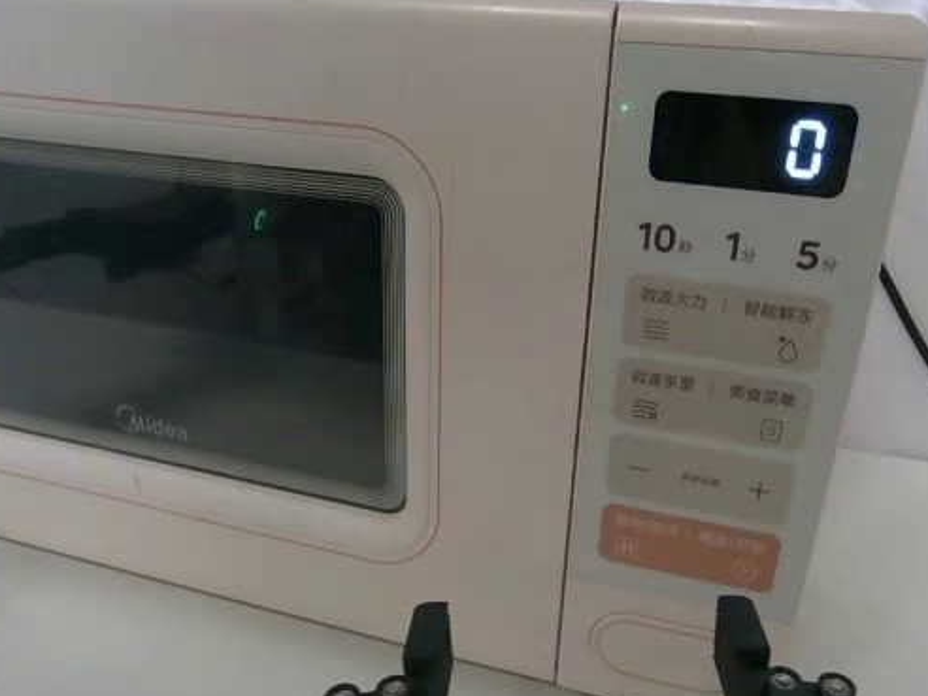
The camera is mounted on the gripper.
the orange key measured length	5.9 centimeters.
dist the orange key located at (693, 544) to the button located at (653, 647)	4.7 centimeters.
